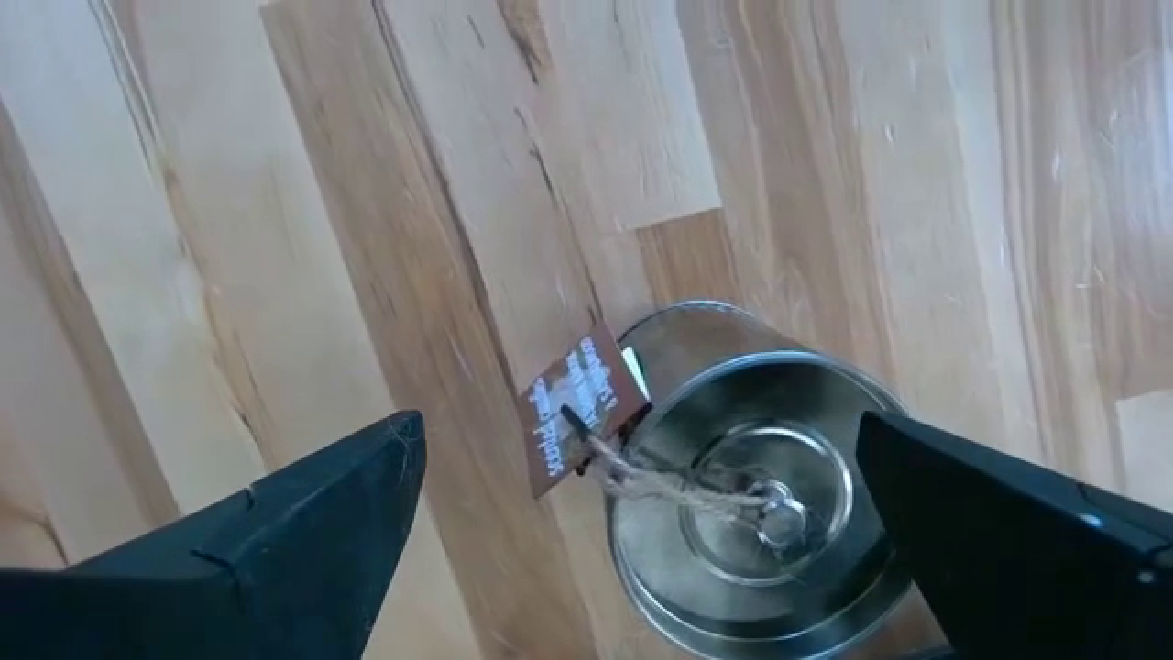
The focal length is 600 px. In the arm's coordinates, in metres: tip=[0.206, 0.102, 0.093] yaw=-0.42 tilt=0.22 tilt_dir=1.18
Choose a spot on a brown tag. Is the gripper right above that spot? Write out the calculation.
Brown tag: at (589, 384)
Spot straight below the gripper: (648, 406)
Offset right in the image ≈ -0.013 m
Offset up in the image ≈ 0.000 m
Image right, in the arm's axes = (cos(yaw), sin(yaw)) = (cos(-0.42), sin(-0.42)) = (0.913, -0.408)
Image up, in the arm's axes = (-sin(yaw), cos(yaw)) = (0.408, 0.913)
Move = offset right × image right + offset up × image up = -0.013 × (0.913, -0.408) + 0.000 × (0.408, 0.913) = (-0.012, 0.005) m
Target = tip + move = (0.206, 0.102) + (-0.012, 0.005) = (0.194, 0.107) m
Distance to move = √((-0.012)² + 0.005²) = 0.013 m
Lined up (within 0.02 m)? 0.013 < 0.02, so yes
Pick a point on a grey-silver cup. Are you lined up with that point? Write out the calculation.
Grey-silver cup: at (776, 593)
Spot straight below the gripper: (648, 406)
Offset right in the image ≈ 0.031 m
Offset up in the image ≈ -0.044 m
Image right, in the arm's axes = (cos(yaw), sin(yaw)) = (cos(-0.42), sin(-0.42)) = (0.913, -0.408)
Image up, in the arm's axes = (-sin(yaw), cos(yaw)) = (0.408, 0.913)
Move = offset right × image right + offset up × image up = 0.031 × (0.913, -0.408) + (-0.044) × (0.408, 0.913) = (0.010, -0.053) m
Target = tip + move = (0.206, 0.102) + (0.010, -0.053) = (0.216, 0.049) m
Distance to move = √(0.010² + (-0.053)²) = 0.054 m
Lined up (within 0.02 m)? 0.054 ≥ 0.02, so no
